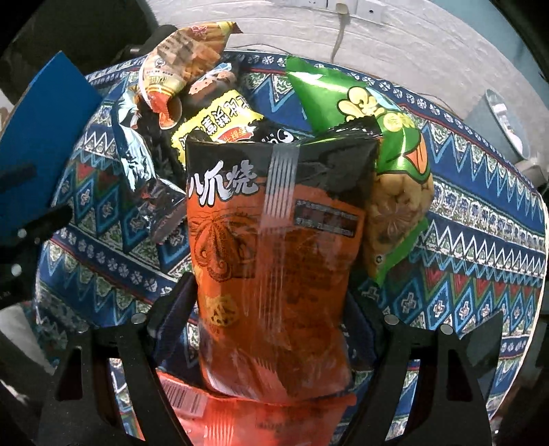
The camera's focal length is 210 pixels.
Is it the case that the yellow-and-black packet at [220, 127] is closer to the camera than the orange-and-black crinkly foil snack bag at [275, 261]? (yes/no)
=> no
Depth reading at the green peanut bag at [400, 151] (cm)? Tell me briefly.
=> 8.2 centimeters from the camera.
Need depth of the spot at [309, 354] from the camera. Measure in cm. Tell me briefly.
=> Approximately 7.9 centimeters.
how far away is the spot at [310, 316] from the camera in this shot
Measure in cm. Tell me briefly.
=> Looks like 7.9 centimeters.
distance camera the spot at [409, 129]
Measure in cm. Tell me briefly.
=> Estimated at 8.1 centimeters.
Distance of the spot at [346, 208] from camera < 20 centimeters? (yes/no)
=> yes
